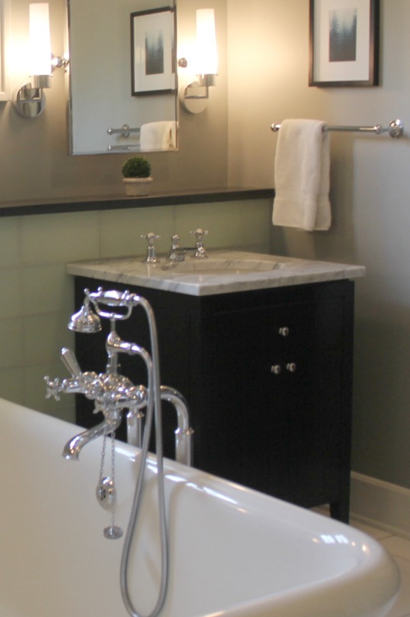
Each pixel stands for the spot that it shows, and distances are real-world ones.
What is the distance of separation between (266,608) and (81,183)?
222cm

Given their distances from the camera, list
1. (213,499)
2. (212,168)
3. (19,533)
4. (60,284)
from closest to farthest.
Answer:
(213,499)
(19,533)
(60,284)
(212,168)

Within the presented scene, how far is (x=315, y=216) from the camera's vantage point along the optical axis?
10.9 feet

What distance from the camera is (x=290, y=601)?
4.92 ft

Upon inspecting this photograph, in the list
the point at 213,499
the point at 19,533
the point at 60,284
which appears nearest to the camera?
the point at 213,499

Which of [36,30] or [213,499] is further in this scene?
[36,30]

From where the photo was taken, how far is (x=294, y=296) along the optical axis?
293cm

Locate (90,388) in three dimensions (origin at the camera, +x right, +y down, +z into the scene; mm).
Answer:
(-250, 175, 2156)

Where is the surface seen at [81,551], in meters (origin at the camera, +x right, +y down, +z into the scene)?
(-0.29, 0.58, 2.35)

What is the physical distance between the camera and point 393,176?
3.19 m

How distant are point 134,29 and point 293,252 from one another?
0.97 meters

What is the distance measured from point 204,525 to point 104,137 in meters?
1.78

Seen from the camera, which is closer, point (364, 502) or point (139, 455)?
point (139, 455)

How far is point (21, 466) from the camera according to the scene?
2.57 meters

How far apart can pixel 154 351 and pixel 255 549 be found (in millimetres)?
460

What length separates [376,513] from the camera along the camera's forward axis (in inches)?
132

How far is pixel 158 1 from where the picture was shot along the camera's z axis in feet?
11.5

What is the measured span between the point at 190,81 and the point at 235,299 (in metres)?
1.18

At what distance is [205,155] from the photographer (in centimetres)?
378

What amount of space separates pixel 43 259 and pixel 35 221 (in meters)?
0.12

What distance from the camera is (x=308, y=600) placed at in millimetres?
1516

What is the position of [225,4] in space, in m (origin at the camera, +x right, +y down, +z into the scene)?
(0.08, -1.15, 3.74)

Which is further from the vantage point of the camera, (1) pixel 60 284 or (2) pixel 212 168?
(2) pixel 212 168
